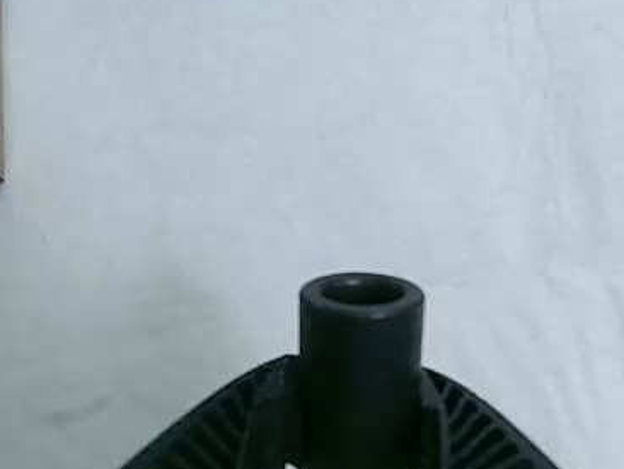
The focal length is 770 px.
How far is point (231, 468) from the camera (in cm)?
10.5
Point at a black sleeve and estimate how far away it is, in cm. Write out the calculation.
Location: (358, 379)
Edge pixels: (300, 399), (424, 404)
Apparent span = sqrt((424 - 300)**2 + (404 - 399)**2) = 124 px
Real span ~ 2.1 cm
Depth = focal length * real span / apparent span = 770 * 2.1 / 124 = 13.0 cm
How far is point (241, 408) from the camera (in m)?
0.120
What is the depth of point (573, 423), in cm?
19.4
